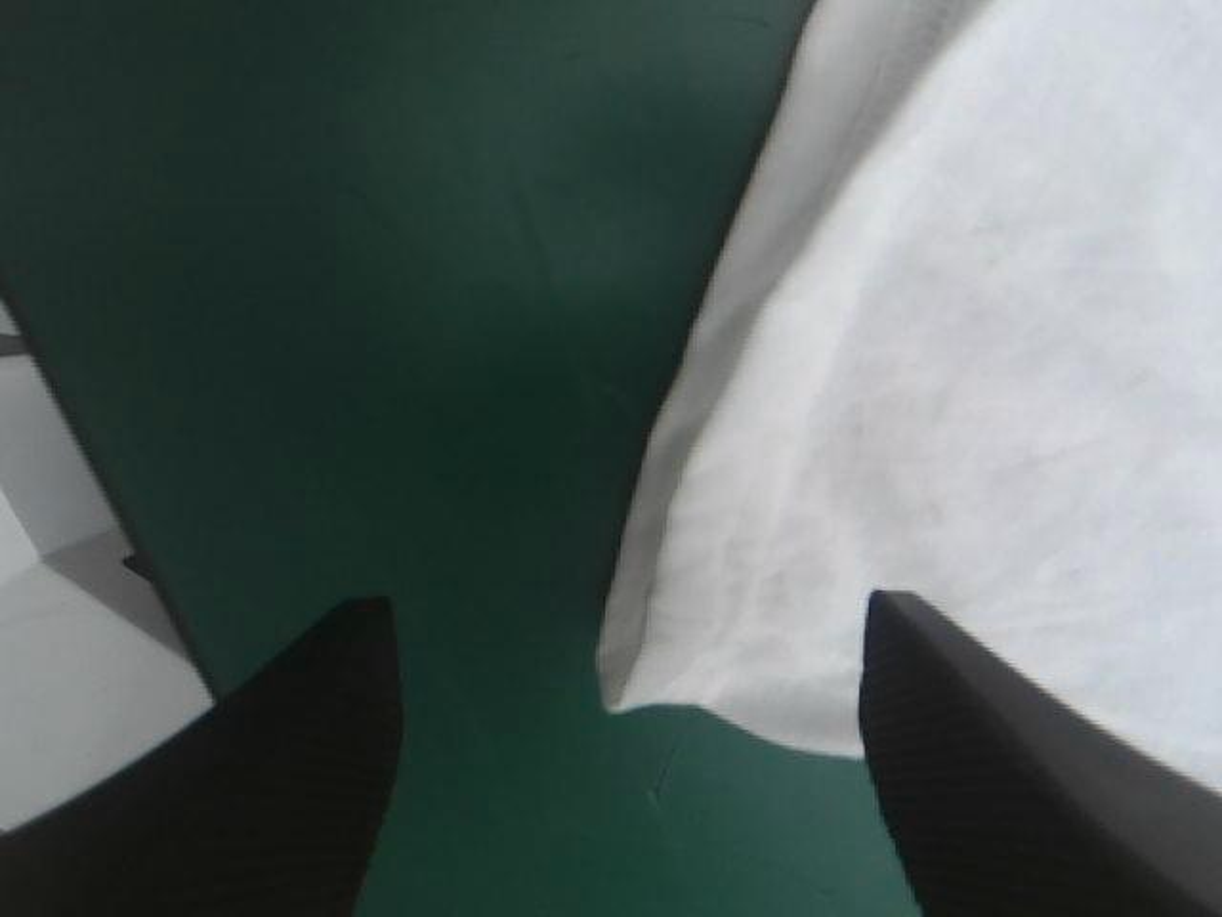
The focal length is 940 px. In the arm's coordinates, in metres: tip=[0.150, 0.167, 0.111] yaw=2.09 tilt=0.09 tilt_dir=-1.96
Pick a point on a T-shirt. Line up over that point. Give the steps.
T-shirt: at (957, 383)
Spot straight below the gripper: (629, 552)
Offset right in the picture ≈ 0.049 m
Offset up in the picture ≈ 0.031 m
Picture right, in the arm's axes = (cos(yaw), sin(yaw)) = (cos(2.09), sin(2.09)) = (-0.496, 0.868)
Picture up, in the arm's axes = (-sin(yaw), cos(yaw)) = (-0.868, -0.496)
Move = offset right · picture right + offset up · picture up = 0.049 · (-0.496, 0.868) + 0.031 · (-0.868, -0.496) = (-0.051, 0.027) m
Target = tip + move = (0.150, 0.167) + (-0.051, 0.027) = (0.099, 0.194) m
Length of the move = √((-0.051)² + 0.027²) = 0.058 m
Lined up to begin with (within 0.02 m)? 0.058 ≥ 0.02, so no
